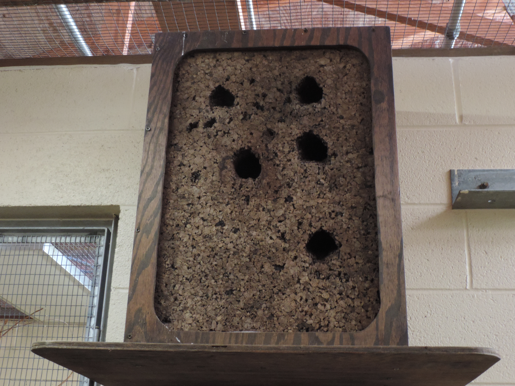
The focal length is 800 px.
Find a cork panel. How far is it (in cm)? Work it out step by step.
Position in the image: (270, 195)
Opposite edges: (261, 329), (278, 51)
Size in the image = √((278 − 261)² + (329 − 51)²) = 279 px
Real size ≈ 54.5 cm
Depth = focal length × real size ÷ size in the image = 800 × 54.5 ÷ 279 = 156.3 cm
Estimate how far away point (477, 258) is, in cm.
180.4
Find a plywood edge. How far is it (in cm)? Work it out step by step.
Position in the image: (258, 348)
Opposite edges: (31, 348), (496, 351)
Size in the image = √((496 − 31)² + (351 − 348)²) = 465 px
Real size ≈ 75.4 cm
Depth = focal length × real size ÷ size in the image = 800 × 75.4 ÷ 465 = 129.7 cm
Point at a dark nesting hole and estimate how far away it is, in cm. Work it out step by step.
Position in the image: (321, 244)
Opposite edges: (306, 249), (334, 240)
Size in the image = √((334 − 306)² + (249 − 240)²) = 29 px
Real size ≈ 5.7 cm
Depth = focal length × real size ÷ size in the image = 800 × 5.7 ÷ 29 = 157.2 cm
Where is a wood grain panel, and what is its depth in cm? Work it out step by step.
Position in the image: (385, 186)
Opposite edges: (251, 343), (290, 29)
Size in the image = √((290 − 251)² + (343 − 29)²) = 316 px
Real size ≈ 61.2 cm
Depth = focal length × real size ÷ size in the image = 800 × 61.2 ÷ 316 = 154.9 cm
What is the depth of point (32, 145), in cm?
200.0
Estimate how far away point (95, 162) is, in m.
1.963
